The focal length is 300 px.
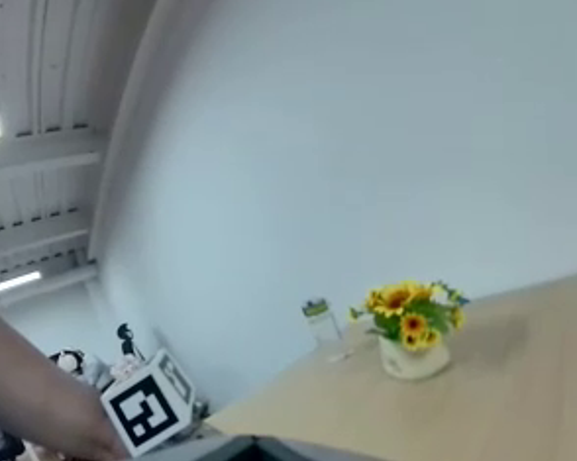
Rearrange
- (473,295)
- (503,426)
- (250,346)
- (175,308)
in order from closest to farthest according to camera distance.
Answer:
(503,426) < (473,295) < (250,346) < (175,308)

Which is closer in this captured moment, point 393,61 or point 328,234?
point 393,61

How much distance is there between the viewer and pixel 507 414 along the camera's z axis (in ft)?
0.881

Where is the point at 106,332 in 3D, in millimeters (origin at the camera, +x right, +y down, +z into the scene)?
(-2856, 1511, 3937)

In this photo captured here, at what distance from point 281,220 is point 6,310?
4.995 m

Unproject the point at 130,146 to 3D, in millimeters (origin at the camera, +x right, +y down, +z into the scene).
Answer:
(-1203, -704, 2158)

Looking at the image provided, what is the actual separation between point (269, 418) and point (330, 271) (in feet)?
2.233

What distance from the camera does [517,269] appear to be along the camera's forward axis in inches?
26.60

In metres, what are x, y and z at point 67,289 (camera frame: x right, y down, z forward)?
(-3.659, 0.830, 4.079)

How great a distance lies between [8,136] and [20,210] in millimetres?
1458

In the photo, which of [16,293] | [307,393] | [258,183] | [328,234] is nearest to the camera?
[307,393]

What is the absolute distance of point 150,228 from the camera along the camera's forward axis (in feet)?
7.276

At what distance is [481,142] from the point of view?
70.6 centimetres

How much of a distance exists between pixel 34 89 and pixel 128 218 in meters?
1.331

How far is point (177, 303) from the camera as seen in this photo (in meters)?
2.164

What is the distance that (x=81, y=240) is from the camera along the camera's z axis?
13.540 feet

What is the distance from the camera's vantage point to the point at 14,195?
2.584 metres

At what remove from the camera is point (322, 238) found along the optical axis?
3.699 ft

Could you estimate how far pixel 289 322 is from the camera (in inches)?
53.20

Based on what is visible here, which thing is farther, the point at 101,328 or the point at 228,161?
the point at 101,328

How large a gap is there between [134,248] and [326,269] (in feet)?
6.987

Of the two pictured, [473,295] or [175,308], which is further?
[175,308]

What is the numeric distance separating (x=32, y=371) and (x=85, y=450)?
98 mm
